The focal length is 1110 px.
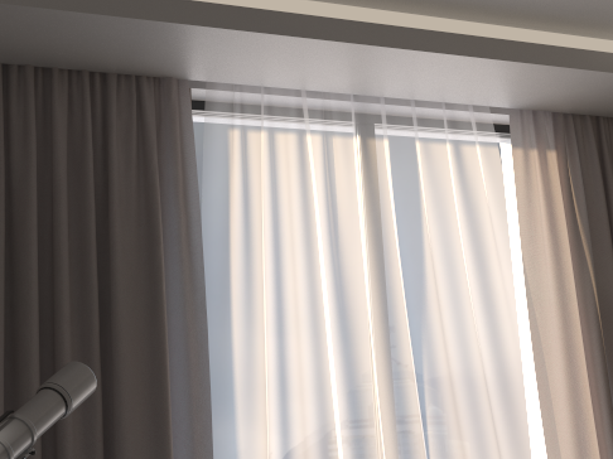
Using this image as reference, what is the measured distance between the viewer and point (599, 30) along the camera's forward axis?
448 cm

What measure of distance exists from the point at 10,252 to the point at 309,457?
1311 millimetres

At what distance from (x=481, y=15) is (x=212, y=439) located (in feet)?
6.18

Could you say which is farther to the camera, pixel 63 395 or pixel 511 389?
pixel 511 389

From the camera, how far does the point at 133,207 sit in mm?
4117

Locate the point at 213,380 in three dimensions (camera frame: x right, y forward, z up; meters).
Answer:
(-0.33, 4.16, -0.55)

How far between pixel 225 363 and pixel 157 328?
0.33 m

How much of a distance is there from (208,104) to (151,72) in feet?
0.86

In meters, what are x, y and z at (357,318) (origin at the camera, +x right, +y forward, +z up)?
(0.20, 4.39, -0.35)

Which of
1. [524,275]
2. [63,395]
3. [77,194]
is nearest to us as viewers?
[63,395]

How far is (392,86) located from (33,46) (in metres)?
1.41

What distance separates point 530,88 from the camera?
463 cm

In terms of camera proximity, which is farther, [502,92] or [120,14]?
[502,92]

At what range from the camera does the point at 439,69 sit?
4333 mm

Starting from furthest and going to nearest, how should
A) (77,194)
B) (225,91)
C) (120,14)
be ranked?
(225,91), (77,194), (120,14)

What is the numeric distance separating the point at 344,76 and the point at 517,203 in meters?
1.04

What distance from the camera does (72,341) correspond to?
3936 millimetres

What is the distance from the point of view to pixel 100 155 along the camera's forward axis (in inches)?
163

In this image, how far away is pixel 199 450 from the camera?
13.2 feet

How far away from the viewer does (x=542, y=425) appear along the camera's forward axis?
184 inches

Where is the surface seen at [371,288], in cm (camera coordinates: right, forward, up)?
(27, 455, -24)

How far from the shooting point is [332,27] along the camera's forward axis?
13.1ft

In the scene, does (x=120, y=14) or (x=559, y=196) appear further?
(x=559, y=196)
